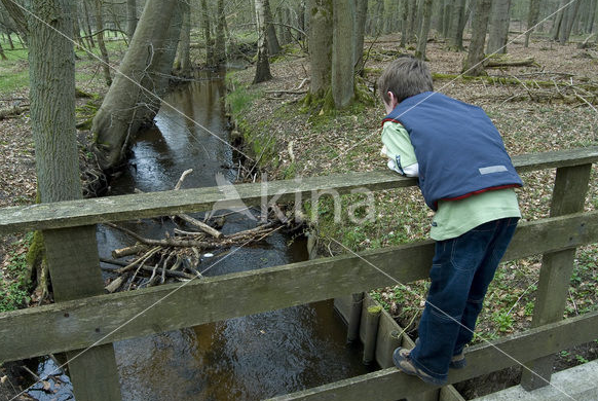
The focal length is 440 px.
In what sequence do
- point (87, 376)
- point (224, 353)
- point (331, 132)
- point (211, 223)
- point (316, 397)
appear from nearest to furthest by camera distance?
1. point (87, 376)
2. point (316, 397)
3. point (224, 353)
4. point (211, 223)
5. point (331, 132)

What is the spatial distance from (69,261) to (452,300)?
67.3 inches

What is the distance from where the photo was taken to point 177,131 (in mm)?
15737

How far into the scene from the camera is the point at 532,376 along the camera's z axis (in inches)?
110

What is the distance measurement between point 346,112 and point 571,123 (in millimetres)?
4593

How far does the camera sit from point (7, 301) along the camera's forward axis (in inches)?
196

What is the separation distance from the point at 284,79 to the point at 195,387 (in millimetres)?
13885

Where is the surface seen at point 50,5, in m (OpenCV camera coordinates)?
(-2.52, -1.98, 4.40)

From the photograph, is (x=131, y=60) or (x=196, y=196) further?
(x=131, y=60)

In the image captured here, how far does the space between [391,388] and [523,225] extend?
3.73ft

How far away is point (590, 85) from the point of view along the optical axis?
1067 centimetres

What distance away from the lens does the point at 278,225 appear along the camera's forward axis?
26.3 ft

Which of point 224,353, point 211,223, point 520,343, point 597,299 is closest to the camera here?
point 520,343

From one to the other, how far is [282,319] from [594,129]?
6835mm

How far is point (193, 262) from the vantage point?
6706mm

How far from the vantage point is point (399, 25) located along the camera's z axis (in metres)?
48.7

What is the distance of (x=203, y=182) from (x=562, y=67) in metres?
14.6

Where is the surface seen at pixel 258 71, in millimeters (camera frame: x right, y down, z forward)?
(-1573, -4991, 16858)

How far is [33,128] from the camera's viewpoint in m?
4.94

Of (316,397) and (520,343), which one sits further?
(520,343)

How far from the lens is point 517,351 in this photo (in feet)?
8.61

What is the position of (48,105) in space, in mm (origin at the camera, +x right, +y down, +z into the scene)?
(-2786, -1058, 4818)

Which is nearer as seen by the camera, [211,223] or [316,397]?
[316,397]
